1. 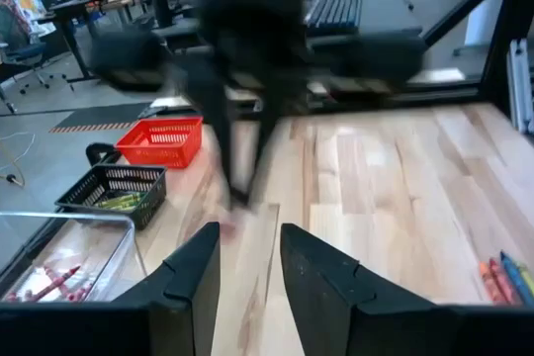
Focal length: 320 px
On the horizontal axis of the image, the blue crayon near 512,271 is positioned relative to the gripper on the right.
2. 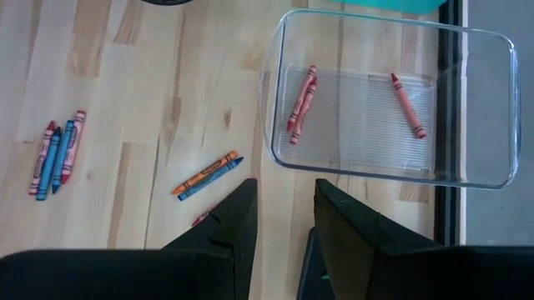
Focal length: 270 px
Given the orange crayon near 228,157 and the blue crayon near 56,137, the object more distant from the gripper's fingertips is the blue crayon.
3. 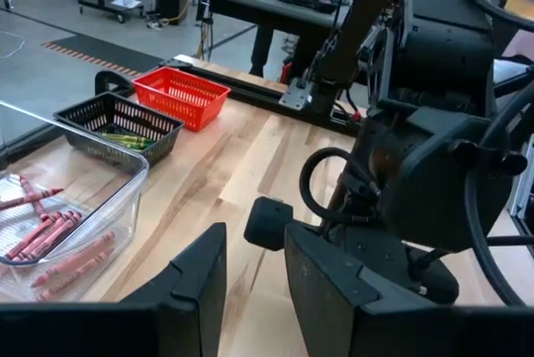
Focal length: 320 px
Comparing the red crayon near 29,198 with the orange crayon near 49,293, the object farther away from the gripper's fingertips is the red crayon.
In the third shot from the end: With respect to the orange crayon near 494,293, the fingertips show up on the left side of the frame.
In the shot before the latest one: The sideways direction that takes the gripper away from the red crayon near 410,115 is left.
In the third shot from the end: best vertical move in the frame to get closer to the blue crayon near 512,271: down
